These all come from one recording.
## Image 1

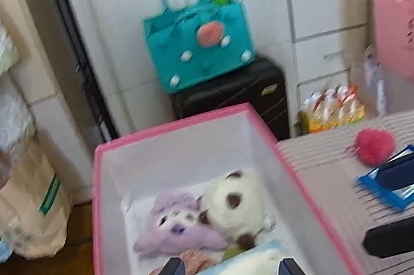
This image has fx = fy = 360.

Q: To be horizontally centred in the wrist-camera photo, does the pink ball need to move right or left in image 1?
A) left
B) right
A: A)
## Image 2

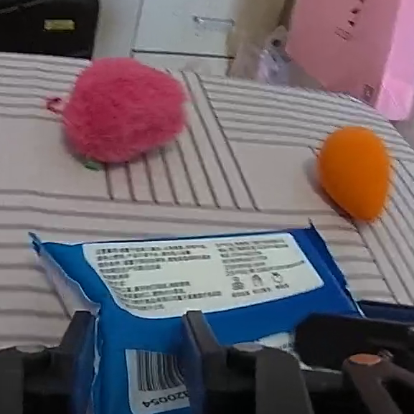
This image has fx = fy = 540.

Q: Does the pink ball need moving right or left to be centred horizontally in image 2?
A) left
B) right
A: B)
